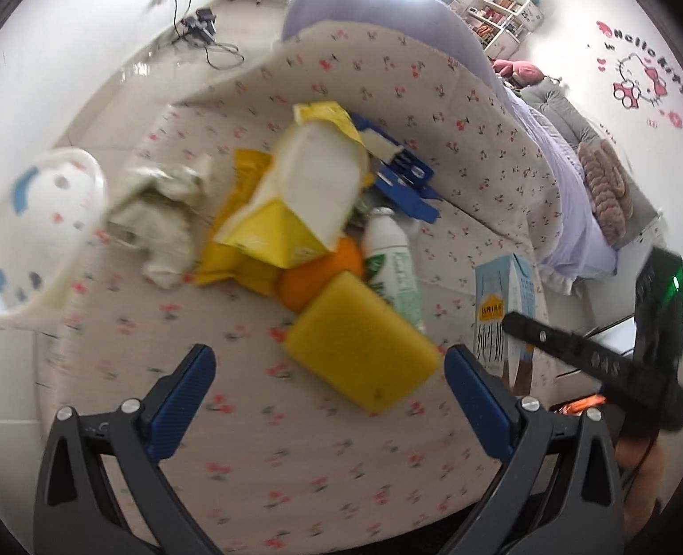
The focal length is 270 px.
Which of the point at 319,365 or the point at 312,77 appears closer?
the point at 319,365

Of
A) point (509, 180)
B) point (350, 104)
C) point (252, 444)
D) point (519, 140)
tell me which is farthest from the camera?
point (509, 180)

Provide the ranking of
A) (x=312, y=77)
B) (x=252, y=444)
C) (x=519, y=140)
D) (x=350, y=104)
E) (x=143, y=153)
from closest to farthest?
(x=252, y=444), (x=143, y=153), (x=312, y=77), (x=350, y=104), (x=519, y=140)

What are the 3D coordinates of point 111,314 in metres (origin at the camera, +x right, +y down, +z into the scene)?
(-0.149, 0.026, 0.130)

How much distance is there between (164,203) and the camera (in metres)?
0.146

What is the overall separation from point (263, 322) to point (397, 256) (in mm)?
106

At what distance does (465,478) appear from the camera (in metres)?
0.190

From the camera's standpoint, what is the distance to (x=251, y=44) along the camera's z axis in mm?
945

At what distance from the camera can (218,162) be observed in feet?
0.692

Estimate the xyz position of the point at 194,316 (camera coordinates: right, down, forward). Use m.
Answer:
(-0.096, 0.026, 0.158)

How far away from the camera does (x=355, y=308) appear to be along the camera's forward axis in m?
0.151

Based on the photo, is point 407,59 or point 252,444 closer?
point 252,444

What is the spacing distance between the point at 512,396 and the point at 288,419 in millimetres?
138

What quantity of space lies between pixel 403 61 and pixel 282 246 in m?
0.220

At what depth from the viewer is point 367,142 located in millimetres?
216

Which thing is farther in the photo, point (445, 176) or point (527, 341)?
point (445, 176)

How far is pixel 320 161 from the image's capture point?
15.0 cm

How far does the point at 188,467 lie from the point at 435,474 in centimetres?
19.5

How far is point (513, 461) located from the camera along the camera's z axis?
44mm

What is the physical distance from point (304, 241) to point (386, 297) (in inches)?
3.06

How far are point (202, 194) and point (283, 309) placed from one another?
101 millimetres

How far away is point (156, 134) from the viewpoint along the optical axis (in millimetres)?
190

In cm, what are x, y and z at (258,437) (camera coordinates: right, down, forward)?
(-5.1, 10.2, 14.5)
